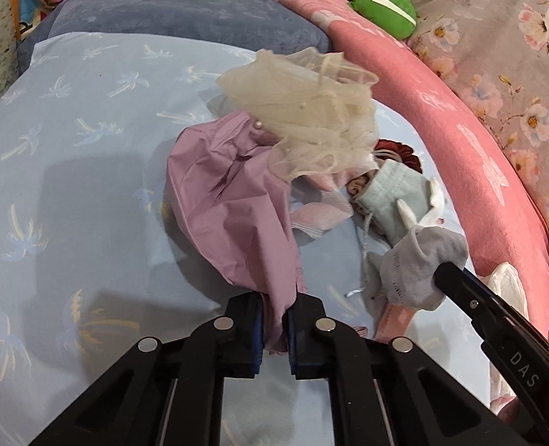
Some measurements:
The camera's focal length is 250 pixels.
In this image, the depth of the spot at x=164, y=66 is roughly 22.6 cm.
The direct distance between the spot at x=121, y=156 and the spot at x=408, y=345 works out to 20.7 cm.
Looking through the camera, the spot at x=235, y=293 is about 14.9 cm away.
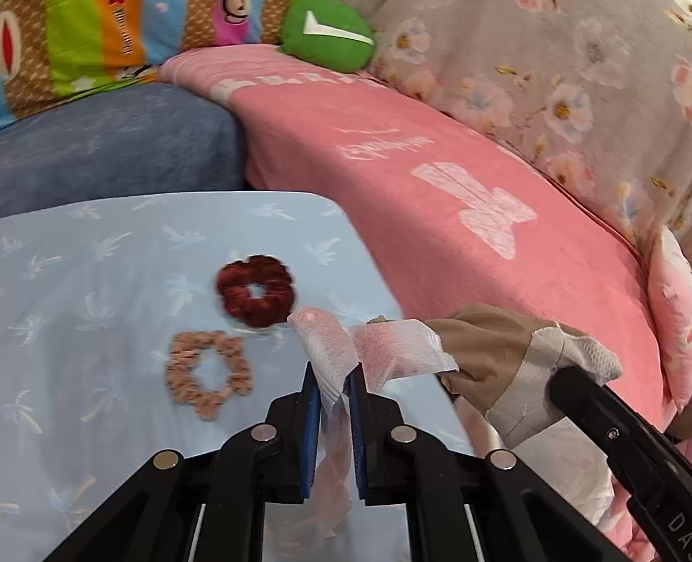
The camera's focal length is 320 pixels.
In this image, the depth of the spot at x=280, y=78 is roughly 68.9 cm.
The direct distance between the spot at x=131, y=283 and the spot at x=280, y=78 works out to 67.0 cm.
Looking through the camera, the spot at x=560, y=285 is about 44.1 cm away.
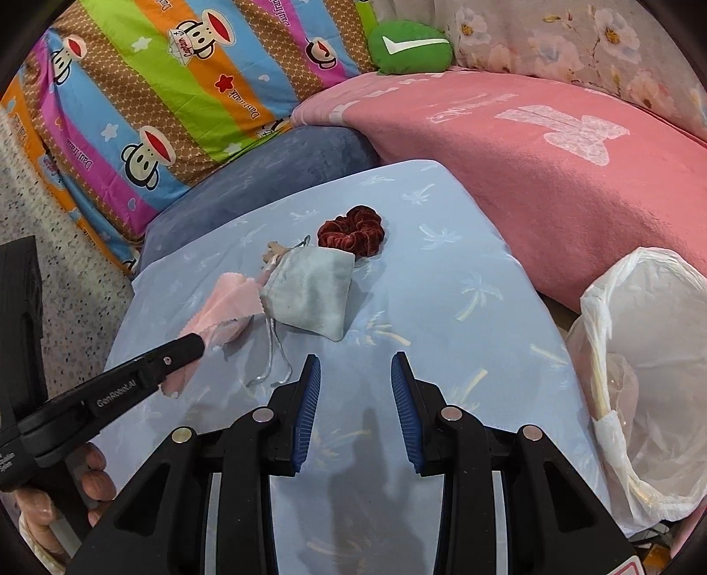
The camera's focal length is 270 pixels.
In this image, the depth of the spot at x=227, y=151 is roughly 80.2 cm.
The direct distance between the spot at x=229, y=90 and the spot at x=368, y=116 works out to 53.5 cm.
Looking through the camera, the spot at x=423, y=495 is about 13.6 cm away.
